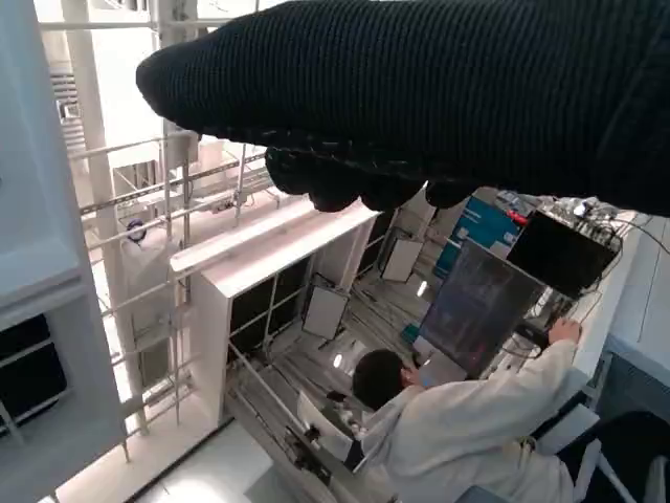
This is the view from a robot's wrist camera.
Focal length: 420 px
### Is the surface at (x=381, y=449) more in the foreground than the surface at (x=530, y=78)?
no

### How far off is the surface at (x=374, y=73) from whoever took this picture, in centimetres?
roughly 6.2 cm

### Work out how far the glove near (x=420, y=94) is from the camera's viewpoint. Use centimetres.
roughly 6.0 cm

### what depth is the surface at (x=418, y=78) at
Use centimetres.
roughly 6.0 cm

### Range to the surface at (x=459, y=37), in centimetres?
roughly 5.7 cm

